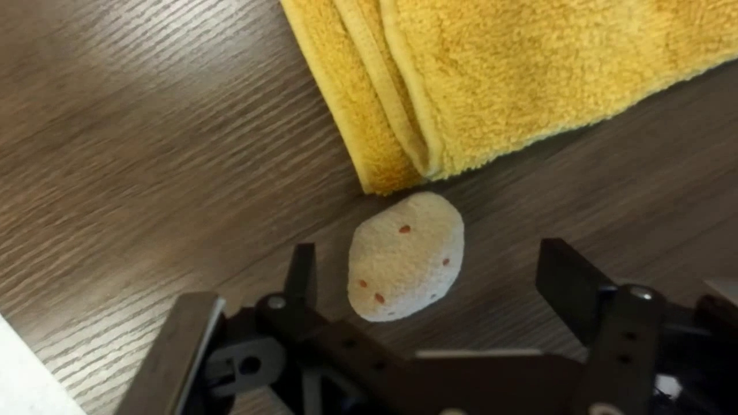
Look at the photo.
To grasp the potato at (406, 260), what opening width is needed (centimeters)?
5.2 centimeters

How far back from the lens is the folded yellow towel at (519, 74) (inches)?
6.1 inches

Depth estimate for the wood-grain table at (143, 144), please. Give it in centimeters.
17.3 centimeters

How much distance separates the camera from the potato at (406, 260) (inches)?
6.1 inches

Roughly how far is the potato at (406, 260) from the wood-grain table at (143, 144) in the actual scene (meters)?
0.116 meters

